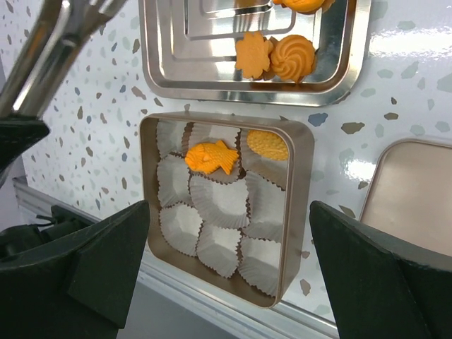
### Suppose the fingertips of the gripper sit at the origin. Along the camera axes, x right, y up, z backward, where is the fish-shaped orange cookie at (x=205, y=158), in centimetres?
(-2.8, 3.5, -16.1)

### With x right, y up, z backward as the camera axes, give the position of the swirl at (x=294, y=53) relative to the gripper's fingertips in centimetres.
(5.7, 12.5, -9.6)

